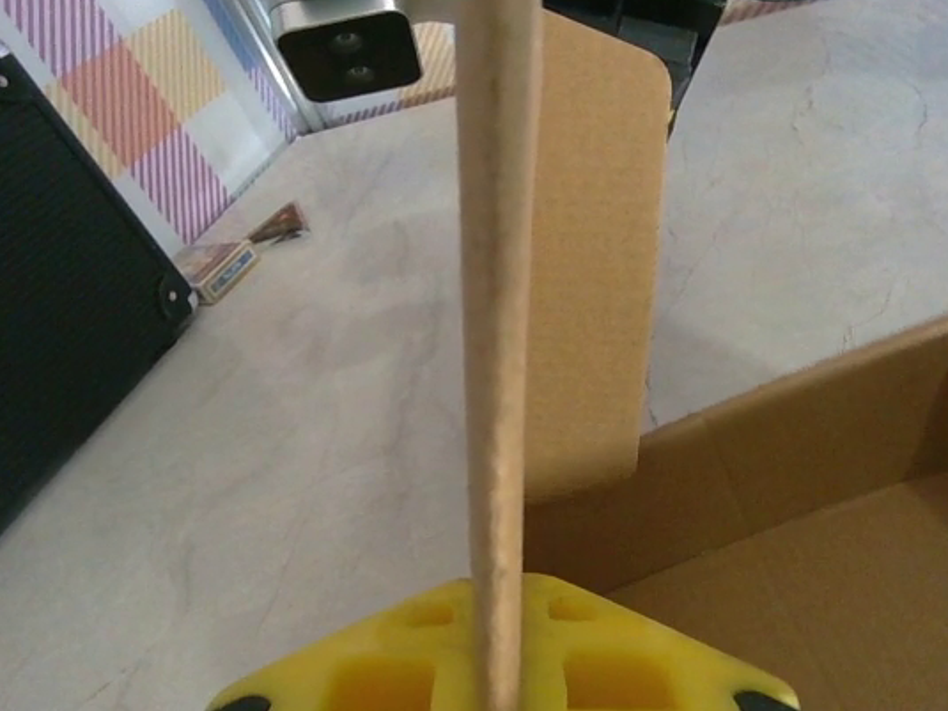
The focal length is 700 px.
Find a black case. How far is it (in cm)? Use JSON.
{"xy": [64, 302], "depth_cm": 42.5}
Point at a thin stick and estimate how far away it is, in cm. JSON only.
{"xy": [489, 174], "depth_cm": 4.8}
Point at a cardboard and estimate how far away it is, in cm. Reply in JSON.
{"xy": [599, 169], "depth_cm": 15.2}
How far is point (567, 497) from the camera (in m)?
0.20
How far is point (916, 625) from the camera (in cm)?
18.2
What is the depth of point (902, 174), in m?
0.35
